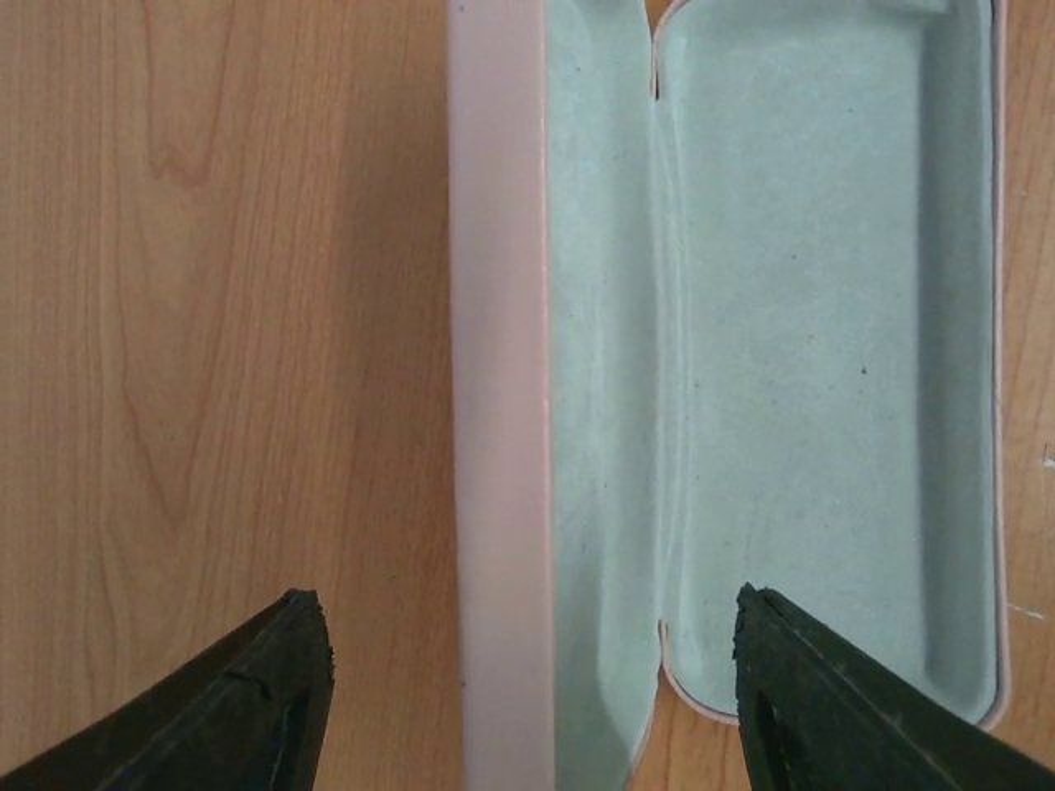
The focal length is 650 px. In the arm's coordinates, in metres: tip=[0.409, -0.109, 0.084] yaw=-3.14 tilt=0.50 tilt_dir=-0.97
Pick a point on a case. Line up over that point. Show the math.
Case: at (727, 218)
Going straight down, the gripper lands at: (531, 633)
Gap right in the picture ≈ 0.027 m
Gap up in the picture ≈ 0.075 m
Picture right, in the arm's axes = (cos(yaw), sin(yaw)) = (cos(-3.14), sin(-3.14)) = (-1.000, -0.002)
Picture up, in the arm's axes = (-sin(yaw), cos(yaw)) = (0.002, -1.000)
Move = gap right * picture right + gap up * picture up = 0.027 * (-1.000, -0.002) + 0.075 * (0.002, -1.000) = (-0.027, -0.075) m
New position = tip + move = (0.409, -0.109) + (-0.027, -0.075) = (0.382, -0.184) m
Length of the move = sqrt((-0.027)^2 + (-0.075)^2) = 0.080 m
Lined up before moving (within 0.02 m)? 0.080 >= 0.02, so no
